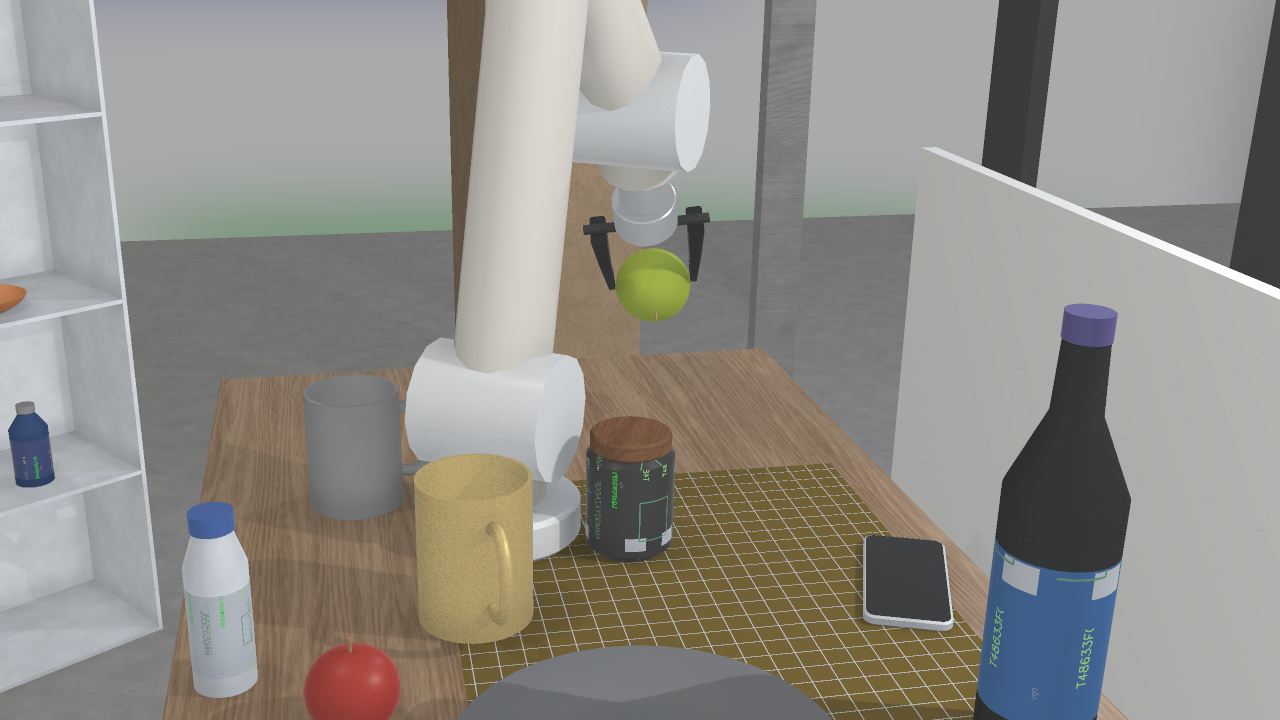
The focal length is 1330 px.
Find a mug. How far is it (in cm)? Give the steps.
Location: (474, 547)
Edges: (473, 454), (473, 643)
Apparent span = 643 − 454 = 189 px
Actual span ≈ 14.4 cm
Distance = focal length × actual span ÷ apparent span = 1330 × 14.4 ÷ 189 = 101.3 cm
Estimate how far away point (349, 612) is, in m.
1.022
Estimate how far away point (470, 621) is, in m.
0.976
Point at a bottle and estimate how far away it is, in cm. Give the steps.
Location: (218, 603)
Edges: (209, 502), (226, 696)
Apparent span = √((226 − 209)² + (696 − 502)²) = 195 px
Actual span ≈ 13.7 cm
Distance = focal length × actual span ÷ apparent span = 1330 × 13.7 ÷ 195 = 93.4 cm
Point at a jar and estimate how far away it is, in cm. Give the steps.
Location: (630, 488)
Edges: (629, 561), (631, 416)
Apparent span = √((631 − 629)² + (561 − 416)²) = 145 px
Actual span ≈ 12.0 cm
Distance = focal length × actual span ÷ apparent span = 1330 × 12.0 ÷ 145 = 110.1 cm
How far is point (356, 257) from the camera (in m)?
4.992
